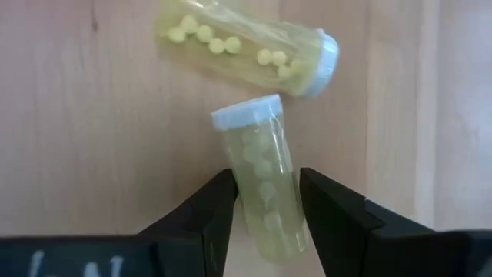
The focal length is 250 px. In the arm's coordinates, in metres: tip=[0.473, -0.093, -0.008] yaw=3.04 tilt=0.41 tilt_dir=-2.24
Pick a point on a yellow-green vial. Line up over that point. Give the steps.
Yellow-green vial: pixel (261, 177)
Where the gripper would land: (269, 180)
Gap right in the picture ≈ -0.007 m
Gap up in the picture ≈ 0.004 m
Picture right, in the arm's axes = (cos(yaw), sin(yaw)) = (cos(3.04), sin(3.04)) = (-0.995, 0.101)
Picture up, in the arm's axes = (-sin(yaw), cos(yaw)) = (-0.101, -0.995)
Move = gap right × picture right + gap up × picture up = -0.007 × (-0.995, 0.101) + 0.004 × (-0.101, -0.995) = (0.007, -0.005) m
Target = tip + move = (0.473, -0.093) + (0.007, -0.005) = (0.480, -0.098) m
Length of the move = √(0.007² + (-0.005)²) = 0.009 m
Lined up already (within 0.02 m)? 0.009 < 0.02, so yes
